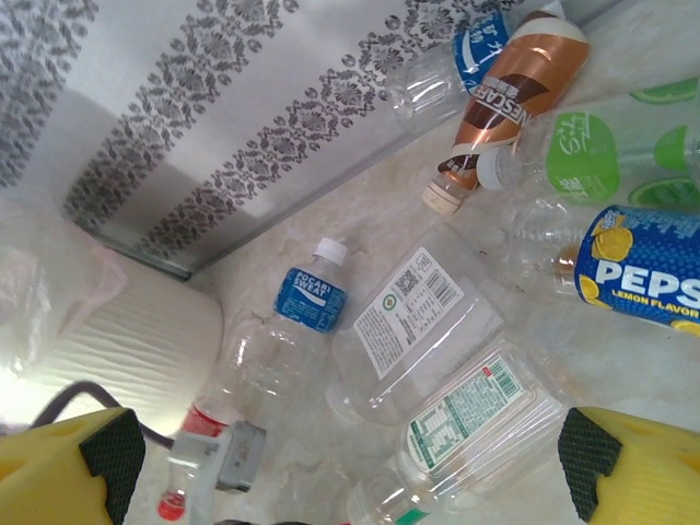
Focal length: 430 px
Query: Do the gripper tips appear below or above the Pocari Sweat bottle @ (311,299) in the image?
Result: The gripper tips appear below the Pocari Sweat bottle @ (311,299) in the image.
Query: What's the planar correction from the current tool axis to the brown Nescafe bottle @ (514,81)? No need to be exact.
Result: You'd move 12 centimetres to the right and 6 centimetres up.
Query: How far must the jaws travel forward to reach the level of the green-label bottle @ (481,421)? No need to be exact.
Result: Something like 10 centimetres.
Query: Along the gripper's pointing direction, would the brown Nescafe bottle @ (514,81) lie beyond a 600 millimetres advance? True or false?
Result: false
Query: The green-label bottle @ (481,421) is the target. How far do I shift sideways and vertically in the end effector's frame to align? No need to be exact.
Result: Aligning the claw with the green-label bottle @ (481,421) in gripper coordinates takes 7 centimetres to the right and 10 centimetres down.
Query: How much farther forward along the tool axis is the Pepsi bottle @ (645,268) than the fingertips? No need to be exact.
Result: 11 centimetres in the pointing direction.
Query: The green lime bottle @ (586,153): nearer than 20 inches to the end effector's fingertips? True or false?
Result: true
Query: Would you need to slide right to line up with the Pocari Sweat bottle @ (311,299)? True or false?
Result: false
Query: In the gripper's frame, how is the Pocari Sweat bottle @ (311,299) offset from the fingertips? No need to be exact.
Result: In the gripper frame, the offset from the fingertips to the Pocari Sweat bottle @ (311,299) is 4 centimetres to the left, 13 centimetres down and 28 centimetres forward.
